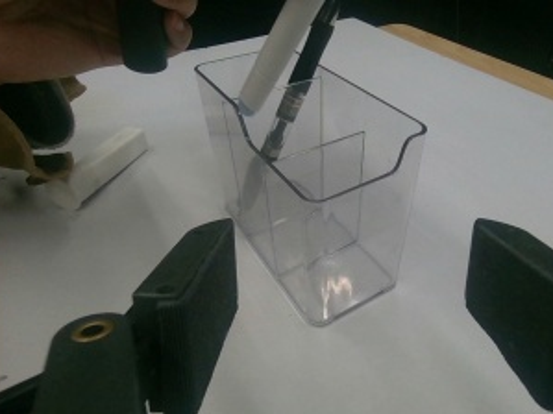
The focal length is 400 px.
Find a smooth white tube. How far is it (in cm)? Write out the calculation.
Pixel: (124, 146)
Edges: (53, 202), (144, 135)
Apparent size = √((144 - 53)² + (202 - 135)²) = 113 px
Real size ≈ 9.0 cm
Distance = focal length · real size / apparent size = 400 · 9.0 / 113 = 31.9 cm
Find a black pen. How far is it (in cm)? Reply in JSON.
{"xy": [317, 39], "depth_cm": 21.4}
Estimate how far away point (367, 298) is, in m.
0.22
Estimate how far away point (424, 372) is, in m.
0.20
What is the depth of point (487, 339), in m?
0.21
